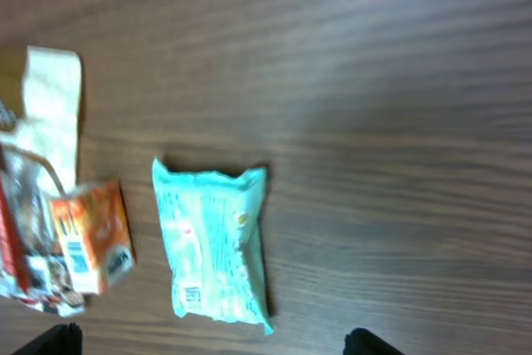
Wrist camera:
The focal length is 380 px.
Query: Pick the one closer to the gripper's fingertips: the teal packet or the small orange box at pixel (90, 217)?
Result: the teal packet
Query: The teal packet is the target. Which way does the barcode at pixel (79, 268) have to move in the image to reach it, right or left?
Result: right
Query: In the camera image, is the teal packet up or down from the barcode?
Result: up
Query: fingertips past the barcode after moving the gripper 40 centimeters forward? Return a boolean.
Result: true
